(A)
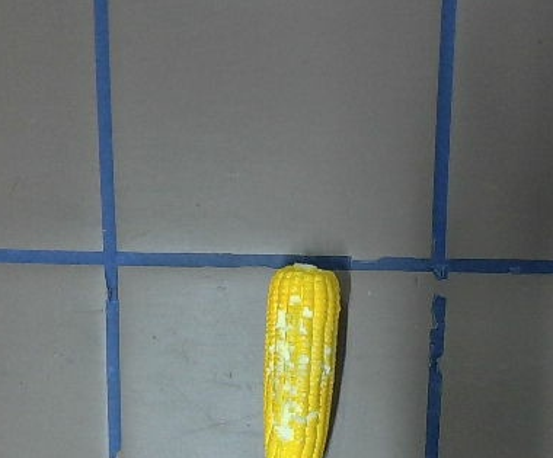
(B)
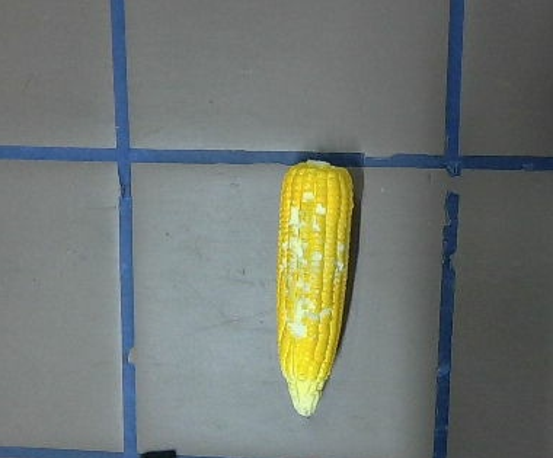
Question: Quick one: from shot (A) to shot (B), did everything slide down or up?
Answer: up

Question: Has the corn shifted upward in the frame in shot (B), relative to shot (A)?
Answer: yes

